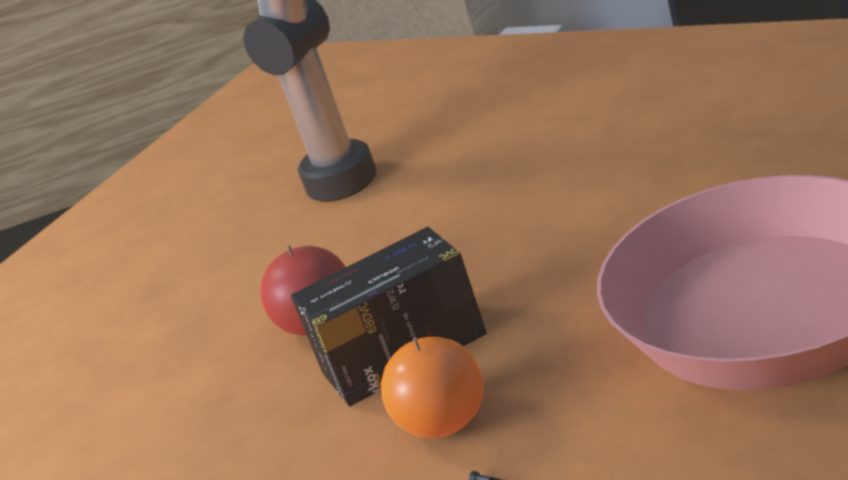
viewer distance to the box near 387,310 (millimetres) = 1015
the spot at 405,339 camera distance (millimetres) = 1032
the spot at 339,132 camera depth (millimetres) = 1336
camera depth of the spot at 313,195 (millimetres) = 1355
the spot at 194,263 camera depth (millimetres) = 1324
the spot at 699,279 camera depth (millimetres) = 1036
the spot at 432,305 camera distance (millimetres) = 1031
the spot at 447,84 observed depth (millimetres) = 1525
